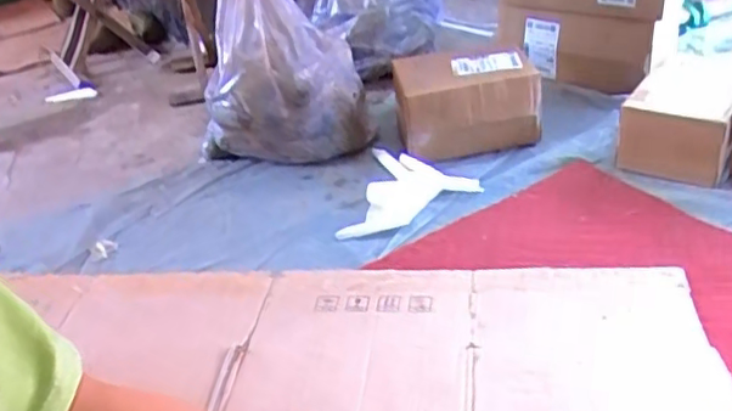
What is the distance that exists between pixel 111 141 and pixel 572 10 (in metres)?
1.141

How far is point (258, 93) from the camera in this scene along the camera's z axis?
52.55 inches

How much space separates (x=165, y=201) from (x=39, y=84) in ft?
3.168

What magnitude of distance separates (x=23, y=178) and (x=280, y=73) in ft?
2.357

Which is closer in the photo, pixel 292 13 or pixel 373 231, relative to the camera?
pixel 373 231

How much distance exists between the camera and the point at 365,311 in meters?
1.054

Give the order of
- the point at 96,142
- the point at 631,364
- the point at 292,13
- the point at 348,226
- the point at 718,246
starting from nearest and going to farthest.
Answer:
the point at 631,364, the point at 718,246, the point at 348,226, the point at 292,13, the point at 96,142

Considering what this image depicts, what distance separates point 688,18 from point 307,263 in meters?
1.390

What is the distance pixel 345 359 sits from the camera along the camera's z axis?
1.022 meters

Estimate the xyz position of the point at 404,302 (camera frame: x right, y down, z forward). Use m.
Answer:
(0.056, 0.142, 1.059)

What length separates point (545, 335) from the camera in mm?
975

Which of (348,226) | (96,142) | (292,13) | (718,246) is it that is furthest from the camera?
(96,142)

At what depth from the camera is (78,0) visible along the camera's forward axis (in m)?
2.050

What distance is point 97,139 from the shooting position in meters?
1.812

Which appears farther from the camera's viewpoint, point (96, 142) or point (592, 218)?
point (96, 142)

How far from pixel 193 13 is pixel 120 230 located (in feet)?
2.496

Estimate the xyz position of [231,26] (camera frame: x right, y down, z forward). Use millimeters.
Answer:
(-241, -322, 1304)

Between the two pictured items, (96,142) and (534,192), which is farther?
(96,142)

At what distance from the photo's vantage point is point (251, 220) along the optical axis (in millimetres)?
1349

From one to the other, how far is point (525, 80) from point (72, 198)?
95.6cm

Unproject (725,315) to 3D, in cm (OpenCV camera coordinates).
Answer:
(49.6, 15.2, 97.6)

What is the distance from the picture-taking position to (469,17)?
2244 millimetres

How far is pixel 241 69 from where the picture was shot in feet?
4.320
